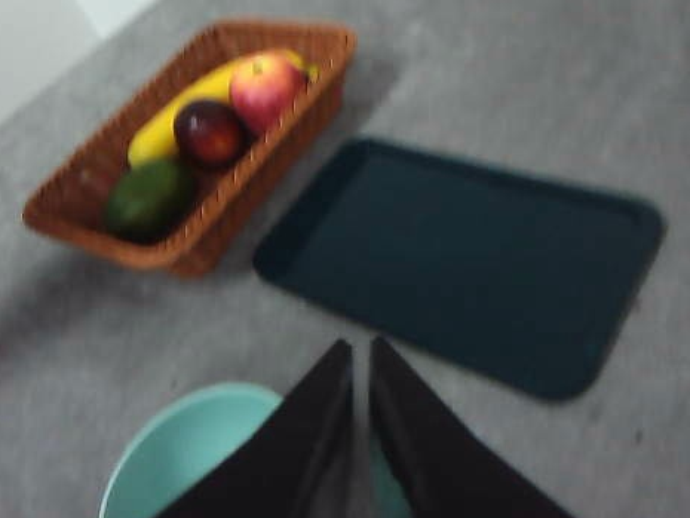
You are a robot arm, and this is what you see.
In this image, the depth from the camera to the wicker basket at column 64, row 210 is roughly 589mm.
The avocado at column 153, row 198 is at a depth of 549mm.
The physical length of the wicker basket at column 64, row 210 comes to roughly 288mm.
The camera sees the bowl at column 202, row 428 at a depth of 395mm.
